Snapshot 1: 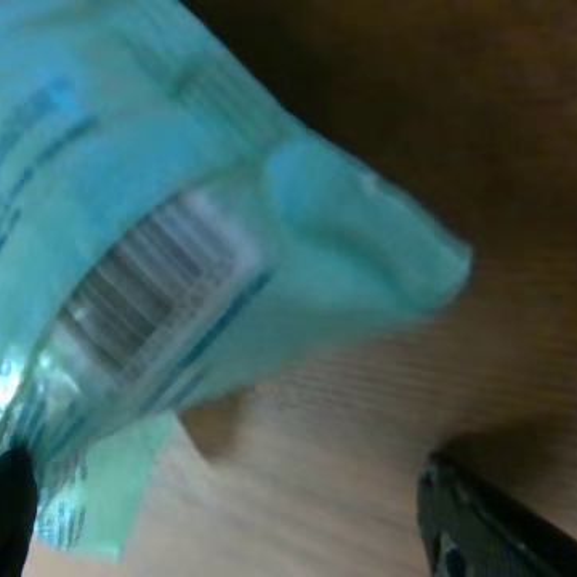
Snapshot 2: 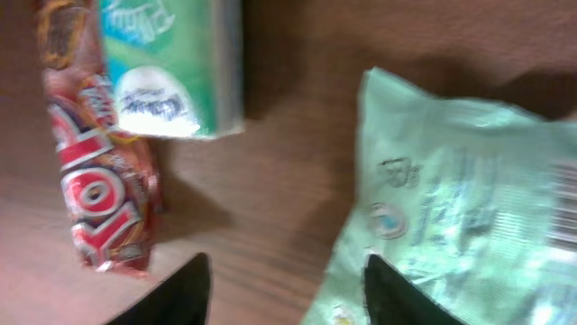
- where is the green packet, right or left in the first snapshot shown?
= left
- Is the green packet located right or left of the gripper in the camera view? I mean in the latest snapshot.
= left
